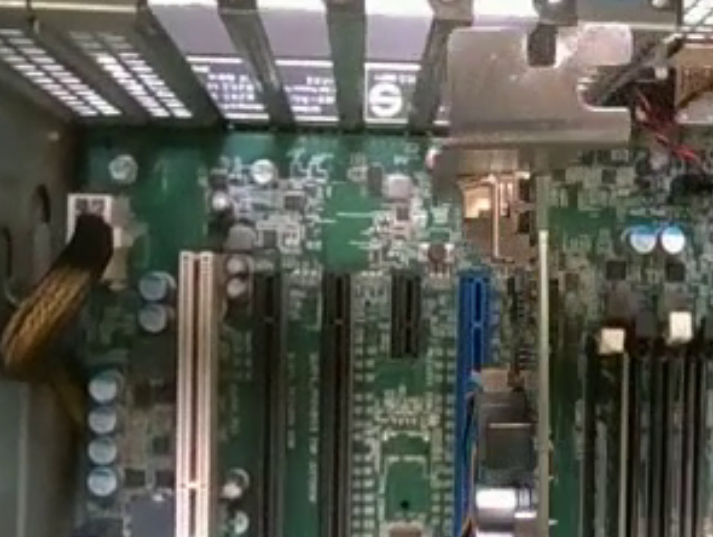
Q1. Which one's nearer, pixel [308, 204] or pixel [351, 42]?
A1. Pixel [351, 42].

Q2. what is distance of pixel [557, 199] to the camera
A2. 11.4 inches.

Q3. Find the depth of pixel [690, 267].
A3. 11.4 inches.

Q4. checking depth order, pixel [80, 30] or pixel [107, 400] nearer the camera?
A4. Pixel [80, 30].

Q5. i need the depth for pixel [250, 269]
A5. 11.3 inches.

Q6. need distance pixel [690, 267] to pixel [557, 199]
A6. 1.8 inches.

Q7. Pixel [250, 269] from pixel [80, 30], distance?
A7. 4.2 inches.

